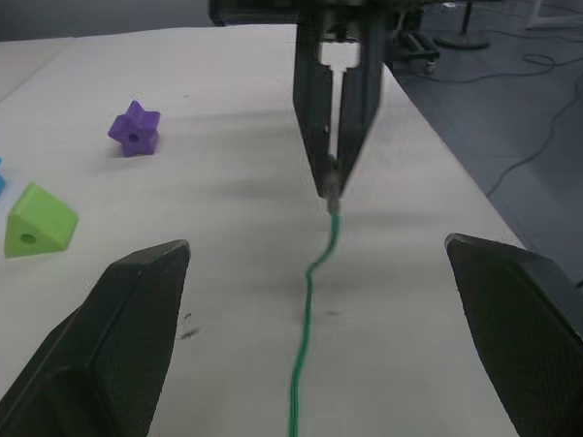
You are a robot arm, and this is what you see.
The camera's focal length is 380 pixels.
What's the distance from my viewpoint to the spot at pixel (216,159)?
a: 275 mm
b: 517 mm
a
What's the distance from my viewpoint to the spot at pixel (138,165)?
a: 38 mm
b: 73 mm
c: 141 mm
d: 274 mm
d
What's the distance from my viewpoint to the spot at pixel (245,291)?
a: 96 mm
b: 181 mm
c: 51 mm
b
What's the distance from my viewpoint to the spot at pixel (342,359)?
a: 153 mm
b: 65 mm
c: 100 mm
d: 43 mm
a
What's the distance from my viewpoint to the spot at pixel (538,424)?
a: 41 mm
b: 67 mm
b
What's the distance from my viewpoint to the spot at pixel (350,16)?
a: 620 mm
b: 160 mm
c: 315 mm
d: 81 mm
b
